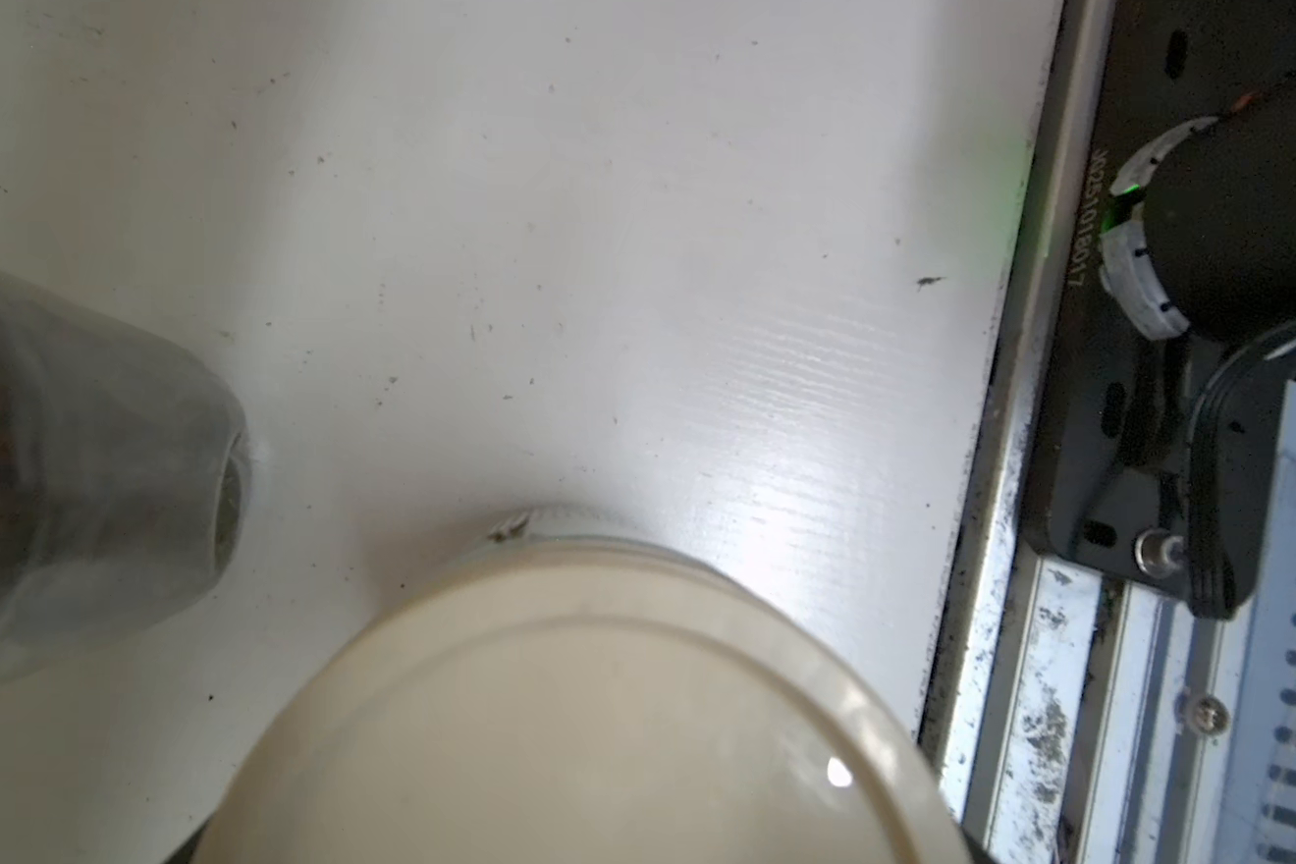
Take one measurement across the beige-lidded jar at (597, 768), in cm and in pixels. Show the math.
Physical size: about 7.0 cm
Edge pixels: (240, 768), (929, 768)
Apparent size = 929 - 240 = 689 px
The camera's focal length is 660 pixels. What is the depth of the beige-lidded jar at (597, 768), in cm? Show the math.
Distance from the camera = focal length * physical size / apparent size = 660 * 7.0 / 689 = 6.7 cm
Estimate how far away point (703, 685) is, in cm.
6.8
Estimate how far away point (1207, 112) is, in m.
0.204
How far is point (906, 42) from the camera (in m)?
0.211
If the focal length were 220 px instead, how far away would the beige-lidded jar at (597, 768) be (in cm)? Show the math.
Distance from the camera = focal length * physical size / apparent size = 220 * 7.0 / 689 = 2.2 cm
